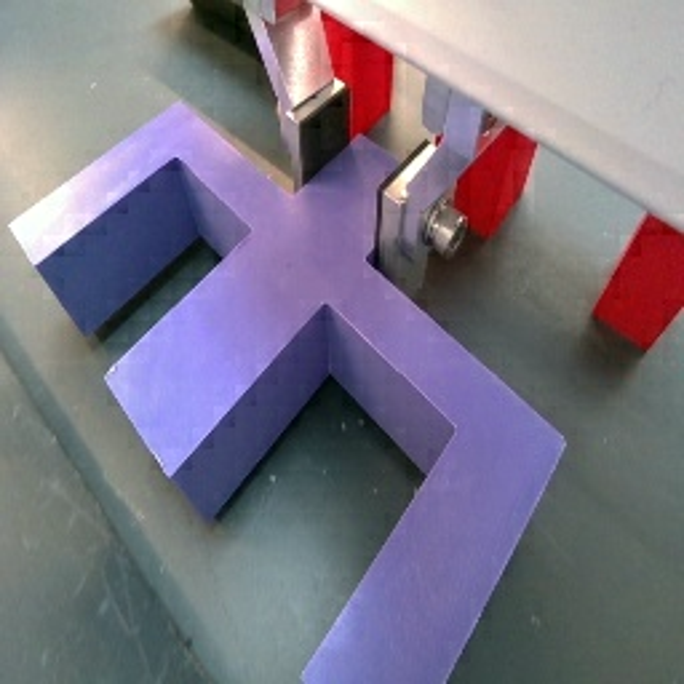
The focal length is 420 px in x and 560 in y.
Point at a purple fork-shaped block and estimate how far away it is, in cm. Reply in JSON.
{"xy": [295, 300], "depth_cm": 12.1}
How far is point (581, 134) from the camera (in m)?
0.063
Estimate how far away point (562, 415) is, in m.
0.136
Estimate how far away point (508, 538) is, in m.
0.091
